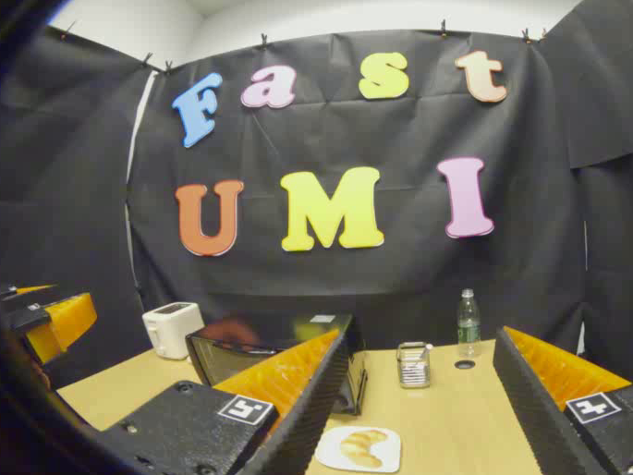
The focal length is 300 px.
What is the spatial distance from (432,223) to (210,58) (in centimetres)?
143.7

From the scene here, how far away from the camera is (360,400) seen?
0.56 meters

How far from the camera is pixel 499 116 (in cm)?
87.2

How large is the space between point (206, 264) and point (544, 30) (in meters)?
2.00

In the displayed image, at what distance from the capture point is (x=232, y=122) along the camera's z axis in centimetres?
115.6

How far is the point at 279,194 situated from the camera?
1.08 meters

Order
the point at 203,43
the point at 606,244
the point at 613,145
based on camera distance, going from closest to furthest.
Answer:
the point at 613,145
the point at 606,244
the point at 203,43

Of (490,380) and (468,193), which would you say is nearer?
(490,380)

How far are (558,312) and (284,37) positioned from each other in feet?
6.18

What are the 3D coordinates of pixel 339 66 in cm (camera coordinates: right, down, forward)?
(3.7, -81.6, 107.6)

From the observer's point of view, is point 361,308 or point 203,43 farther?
point 203,43

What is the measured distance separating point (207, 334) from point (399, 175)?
824mm

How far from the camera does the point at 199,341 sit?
0.58 metres

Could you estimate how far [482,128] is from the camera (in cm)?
89.5

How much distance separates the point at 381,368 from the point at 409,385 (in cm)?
14.0

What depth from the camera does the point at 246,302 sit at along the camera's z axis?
1.08m

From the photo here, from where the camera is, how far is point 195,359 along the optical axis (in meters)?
0.56

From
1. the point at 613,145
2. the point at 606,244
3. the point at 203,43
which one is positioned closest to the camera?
the point at 613,145

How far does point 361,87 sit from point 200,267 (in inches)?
40.48

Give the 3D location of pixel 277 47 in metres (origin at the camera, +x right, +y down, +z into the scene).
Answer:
(-0.277, -0.990, 1.150)

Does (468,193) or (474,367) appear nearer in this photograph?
(474,367)

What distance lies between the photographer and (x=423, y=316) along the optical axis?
92.4 cm

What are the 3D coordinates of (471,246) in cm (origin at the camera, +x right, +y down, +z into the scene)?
(51.3, 3.9, 89.2)
